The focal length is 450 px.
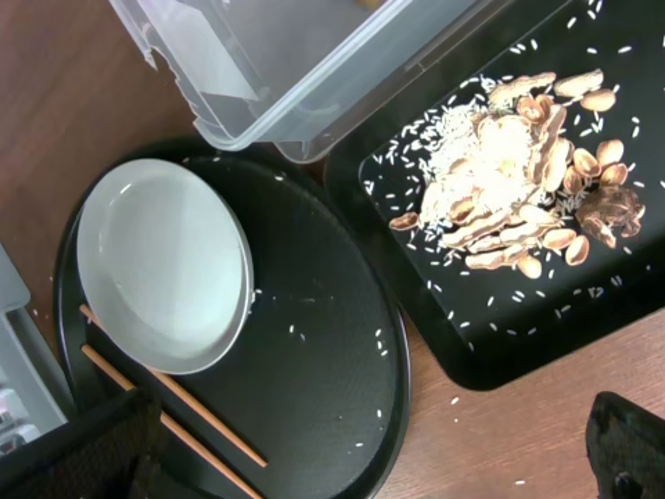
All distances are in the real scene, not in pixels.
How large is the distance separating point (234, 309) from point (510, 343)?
226 mm

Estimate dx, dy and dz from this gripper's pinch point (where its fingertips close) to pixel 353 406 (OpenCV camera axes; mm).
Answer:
(10, 92, 267)

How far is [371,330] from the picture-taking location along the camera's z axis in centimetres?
34.4

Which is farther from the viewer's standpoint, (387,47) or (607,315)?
(607,315)

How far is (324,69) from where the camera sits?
221 millimetres

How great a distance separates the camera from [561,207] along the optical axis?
0.891 ft

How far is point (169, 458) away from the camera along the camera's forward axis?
18.13 inches

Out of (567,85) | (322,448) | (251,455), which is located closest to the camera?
(567,85)

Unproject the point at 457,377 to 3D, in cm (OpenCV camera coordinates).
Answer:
(8.7, 8.8, 30.3)

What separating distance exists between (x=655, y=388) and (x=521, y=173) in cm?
16.4

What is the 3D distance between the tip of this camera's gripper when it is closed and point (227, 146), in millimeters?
191

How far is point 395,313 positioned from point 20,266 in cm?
42.0

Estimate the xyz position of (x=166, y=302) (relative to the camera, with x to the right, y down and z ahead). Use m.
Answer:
(-0.150, 0.049, 0.424)

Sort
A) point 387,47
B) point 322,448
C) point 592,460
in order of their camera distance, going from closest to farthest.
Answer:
point 592,460 < point 387,47 < point 322,448

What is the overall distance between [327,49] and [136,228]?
0.775ft

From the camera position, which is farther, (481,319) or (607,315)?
(481,319)

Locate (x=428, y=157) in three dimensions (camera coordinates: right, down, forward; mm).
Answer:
(67, -63, 305)

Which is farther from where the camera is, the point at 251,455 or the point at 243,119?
the point at 251,455

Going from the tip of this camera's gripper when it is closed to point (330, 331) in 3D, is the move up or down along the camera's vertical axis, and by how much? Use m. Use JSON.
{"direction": "down", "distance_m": 0.031}

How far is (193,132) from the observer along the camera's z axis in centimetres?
38.9

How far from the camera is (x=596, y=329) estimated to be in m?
0.266

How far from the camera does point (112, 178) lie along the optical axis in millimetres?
407

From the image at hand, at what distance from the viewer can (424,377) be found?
1.103 ft

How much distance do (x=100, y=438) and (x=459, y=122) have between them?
0.894 ft

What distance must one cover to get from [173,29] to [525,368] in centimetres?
30.6

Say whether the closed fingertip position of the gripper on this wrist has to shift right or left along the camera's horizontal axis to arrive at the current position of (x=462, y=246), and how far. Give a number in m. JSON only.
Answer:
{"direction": "right", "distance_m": 0.081}

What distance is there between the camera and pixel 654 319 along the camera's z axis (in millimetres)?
265
